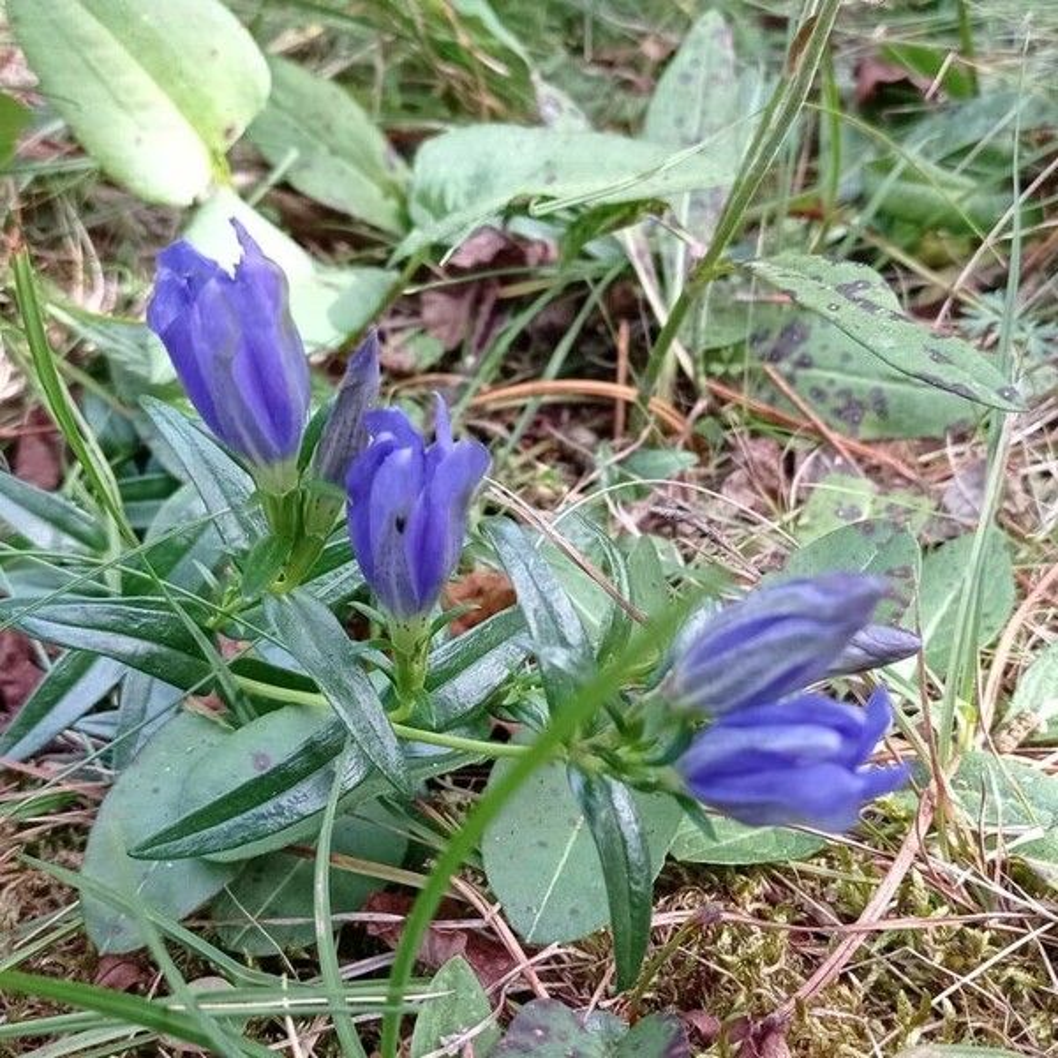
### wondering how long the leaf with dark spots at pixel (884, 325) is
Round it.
0.06m

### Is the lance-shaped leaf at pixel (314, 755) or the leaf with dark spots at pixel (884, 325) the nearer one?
the lance-shaped leaf

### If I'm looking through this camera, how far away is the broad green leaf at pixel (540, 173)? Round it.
0.50m

